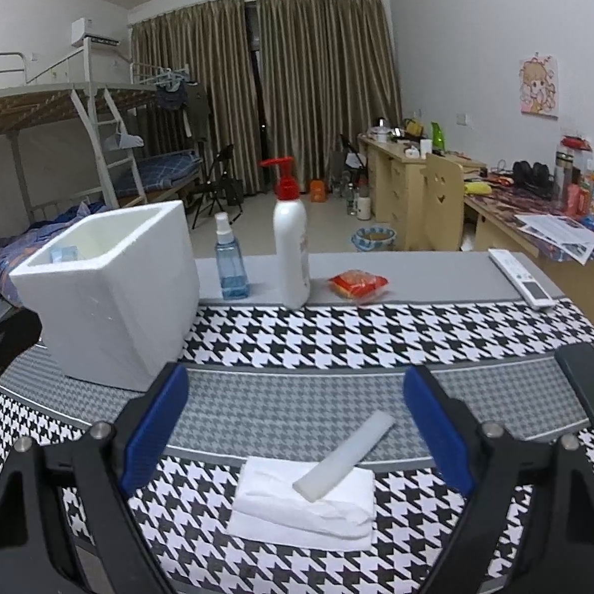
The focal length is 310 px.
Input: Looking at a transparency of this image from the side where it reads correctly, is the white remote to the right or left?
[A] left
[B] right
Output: B
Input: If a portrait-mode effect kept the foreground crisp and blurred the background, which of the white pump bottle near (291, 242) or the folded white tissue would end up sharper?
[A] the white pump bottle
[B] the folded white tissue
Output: B
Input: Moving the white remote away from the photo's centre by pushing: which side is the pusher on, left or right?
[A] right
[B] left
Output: B
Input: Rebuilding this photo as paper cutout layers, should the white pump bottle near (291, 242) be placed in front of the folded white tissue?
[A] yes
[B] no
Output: B
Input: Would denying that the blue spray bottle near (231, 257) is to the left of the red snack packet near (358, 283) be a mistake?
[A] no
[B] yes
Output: B
